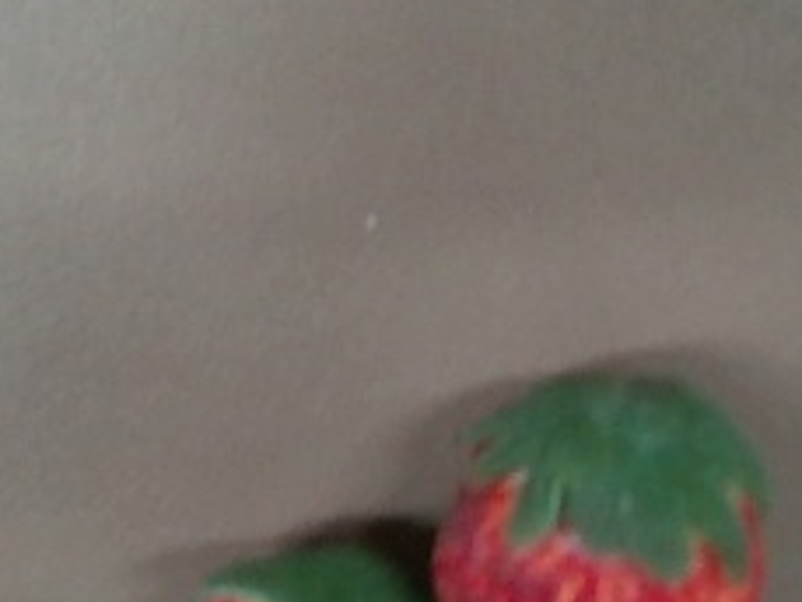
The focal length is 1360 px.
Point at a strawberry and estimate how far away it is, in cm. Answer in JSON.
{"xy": [597, 565], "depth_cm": 12.5}
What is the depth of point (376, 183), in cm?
13.6
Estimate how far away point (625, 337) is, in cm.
14.0
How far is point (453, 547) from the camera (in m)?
0.134
